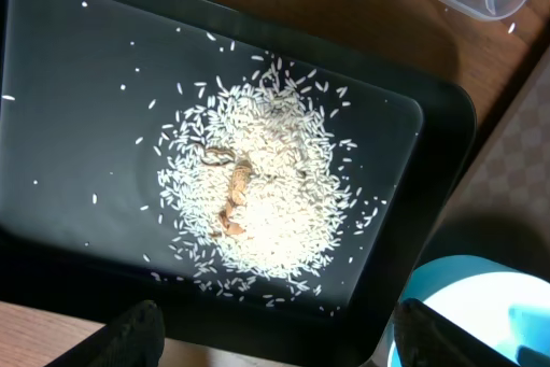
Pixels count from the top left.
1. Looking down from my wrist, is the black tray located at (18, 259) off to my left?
Yes.
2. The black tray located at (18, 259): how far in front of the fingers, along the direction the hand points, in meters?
0.115 metres.
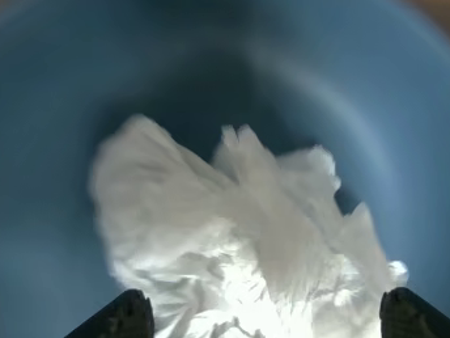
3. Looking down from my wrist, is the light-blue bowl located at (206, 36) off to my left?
Yes.
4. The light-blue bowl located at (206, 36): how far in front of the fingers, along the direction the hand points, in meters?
0.091 metres.
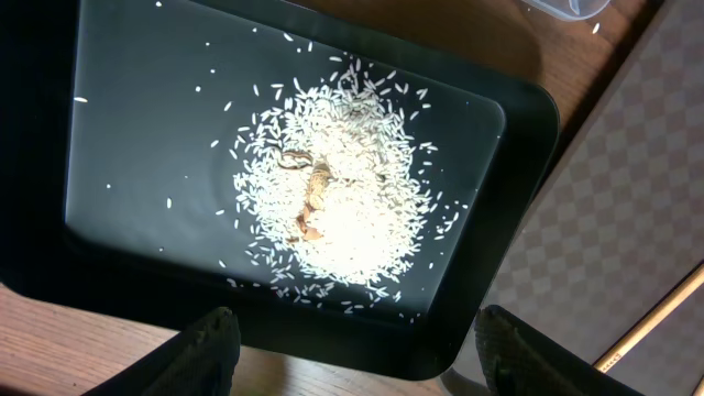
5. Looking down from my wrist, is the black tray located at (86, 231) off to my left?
Yes.
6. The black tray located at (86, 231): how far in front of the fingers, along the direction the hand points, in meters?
0.123 metres.
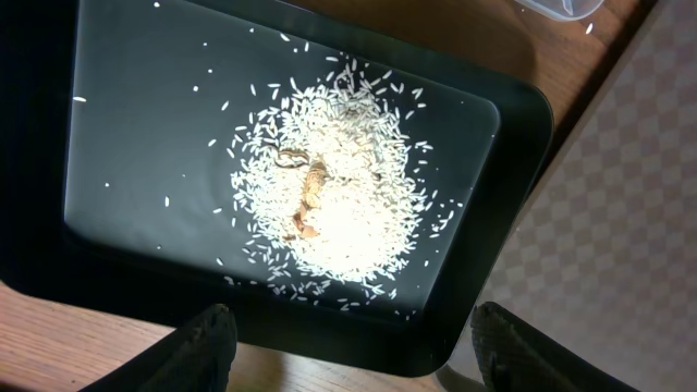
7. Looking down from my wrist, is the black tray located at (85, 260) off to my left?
Yes.
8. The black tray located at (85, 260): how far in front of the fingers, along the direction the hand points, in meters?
0.116 metres.
